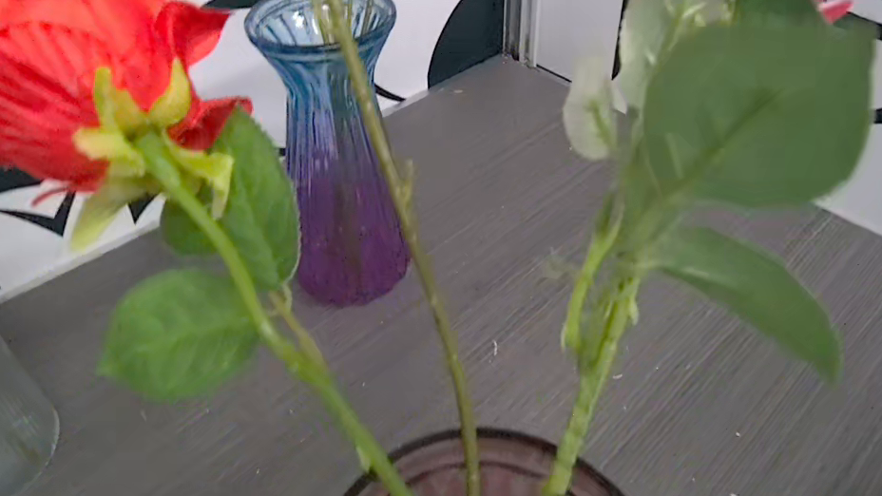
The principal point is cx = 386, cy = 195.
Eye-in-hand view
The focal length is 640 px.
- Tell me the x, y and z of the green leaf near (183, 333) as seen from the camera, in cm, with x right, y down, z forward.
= (-6.3, 4.0, 17.5)
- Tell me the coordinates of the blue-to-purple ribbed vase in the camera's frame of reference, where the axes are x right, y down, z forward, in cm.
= (-4.5, 5.6, 49.5)
